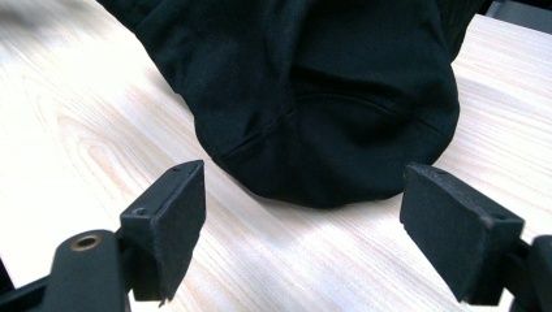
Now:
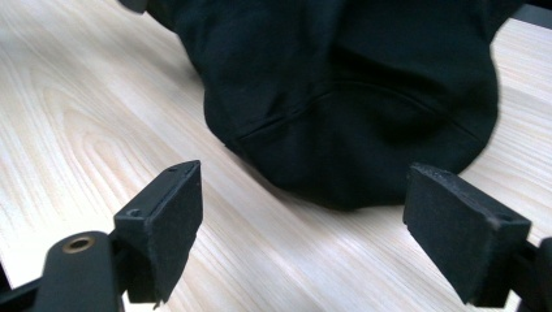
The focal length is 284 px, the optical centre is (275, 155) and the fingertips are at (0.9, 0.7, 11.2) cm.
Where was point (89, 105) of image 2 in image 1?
[82, 112]
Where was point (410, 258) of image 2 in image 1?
[391, 248]
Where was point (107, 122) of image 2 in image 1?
[100, 128]
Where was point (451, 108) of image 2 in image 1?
[412, 108]
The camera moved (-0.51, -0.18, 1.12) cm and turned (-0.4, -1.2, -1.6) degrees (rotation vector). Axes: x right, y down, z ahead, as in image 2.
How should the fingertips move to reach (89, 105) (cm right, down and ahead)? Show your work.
Same point in image 1: (82, 112)
Lens distortion: small
Corrected for the turn = (82, 112) rotated by (0.4, 1.2, 1.6) degrees = (92, 105)
Shift in x = 92 - 89 = 3 px, too small to triangulate
Depth ≈ 23.2 cm
Right of the camera ≈ -15.4 cm
Down from the camera ≈ -4.1 cm
From the fingertips = (right, down, depth) - fingertips = (-15.4, -4.1, 23.2) - (0.9, 0.7, 11.2) = (-16.3, -4.8, 12.0) cm
If I closed now, would that point be between the fingertips? no
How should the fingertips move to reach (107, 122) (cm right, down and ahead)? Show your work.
Same point in image 1: (100, 128)
Lens distortion: small
Corrected for the turn = (100, 128) rotated by (0.4, 1.2, 1.6) degrees = (109, 122)
Shift in x = 109 - 107 = 2 px, too small to triangulate
Depth ≈ 21.9 cm
Right of the camera ≈ -13.1 cm
Down from the camera ≈ -2.6 cm
From the fingertips = (right, down, depth) - fingertips = (-13.1, -2.6, 21.9) - (0.9, 0.7, 11.2) = (-14.0, -3.3, 10.7) cm
If I closed now, would that point be between the fingertips? no
